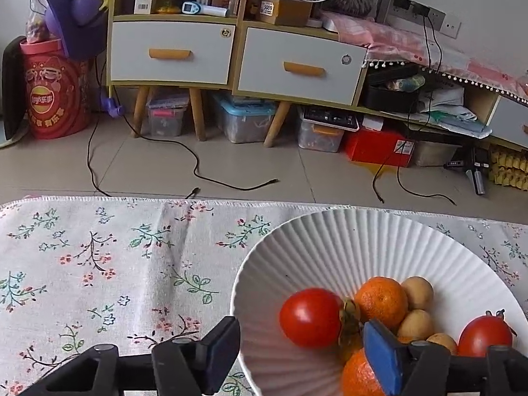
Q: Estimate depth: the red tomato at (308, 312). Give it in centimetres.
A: 19.4
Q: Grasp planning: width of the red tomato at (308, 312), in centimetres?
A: 3.4
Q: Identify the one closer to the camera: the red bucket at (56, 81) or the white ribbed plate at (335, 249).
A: white ribbed plate
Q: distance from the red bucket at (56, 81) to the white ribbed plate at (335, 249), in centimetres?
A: 112.1
